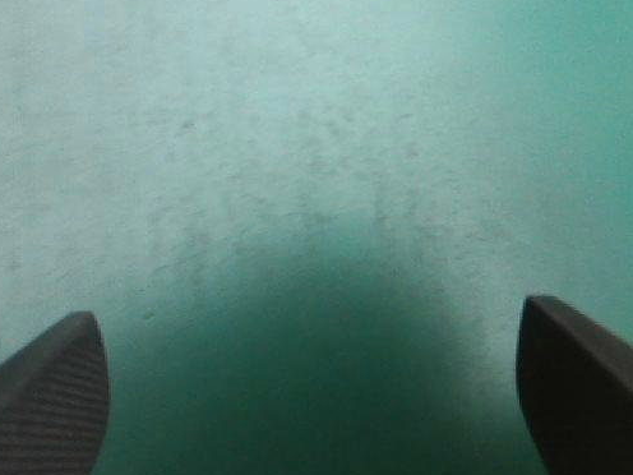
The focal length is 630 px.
**The spot at [541, 414] is how far from the camera?
(A) 11.3 centimetres
(B) 27.9 centimetres
(C) 17.8 centimetres
(D) 7.2 centimetres**
(A) 11.3 centimetres

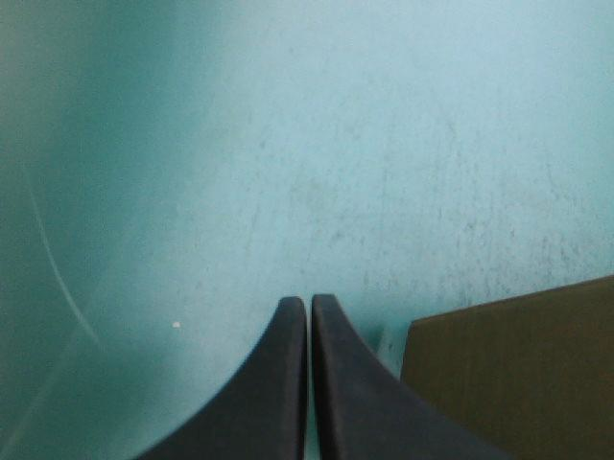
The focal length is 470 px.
**The spot at [106, 250] is how far from the camera?
(A) 41.4 centimetres
(B) 26.7 centimetres**
(B) 26.7 centimetres

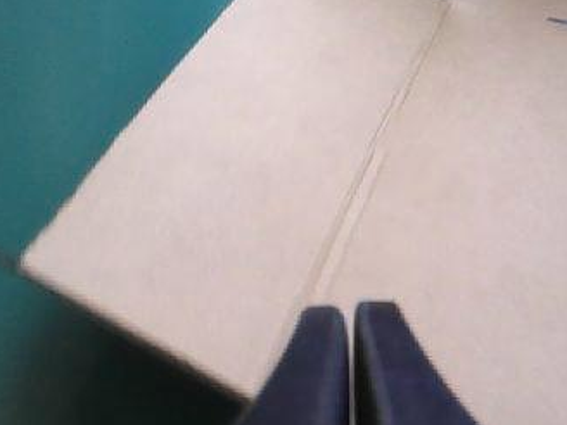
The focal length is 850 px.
**The spot at [142, 50] is how far from the camera?
(A) 106.1 centimetres
(B) 229.0 centimetres
(C) 49.2 centimetres**
(C) 49.2 centimetres

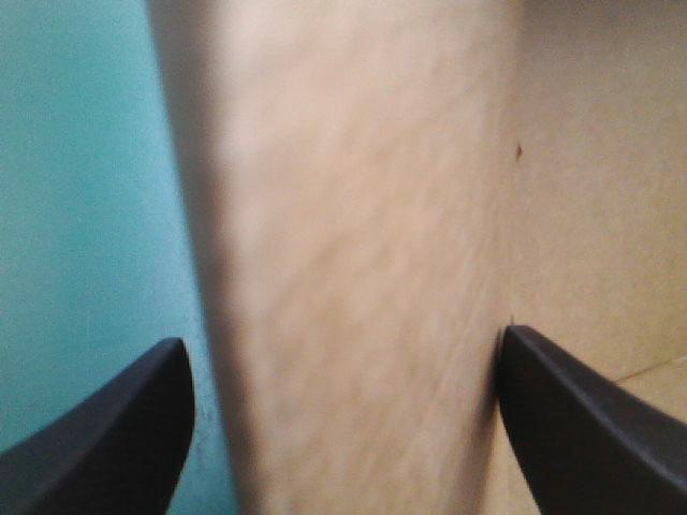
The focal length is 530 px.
**The spot at [563, 436] is how far from the camera?
(A) 9.0 centimetres
(B) 4.6 centimetres**
(A) 9.0 centimetres

